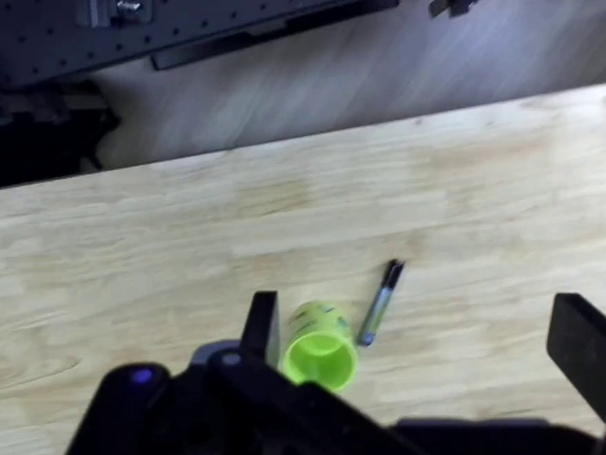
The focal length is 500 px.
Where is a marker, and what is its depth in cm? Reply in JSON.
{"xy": [379, 304], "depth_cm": 66.7}
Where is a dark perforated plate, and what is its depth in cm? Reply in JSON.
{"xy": [38, 41], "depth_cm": 49.8}
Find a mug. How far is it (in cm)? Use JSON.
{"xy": [320, 359], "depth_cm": 67.9}
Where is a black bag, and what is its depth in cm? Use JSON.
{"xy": [4, 140], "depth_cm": 92.0}
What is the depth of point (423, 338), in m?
0.697
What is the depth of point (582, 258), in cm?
65.9
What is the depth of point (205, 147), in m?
1.320
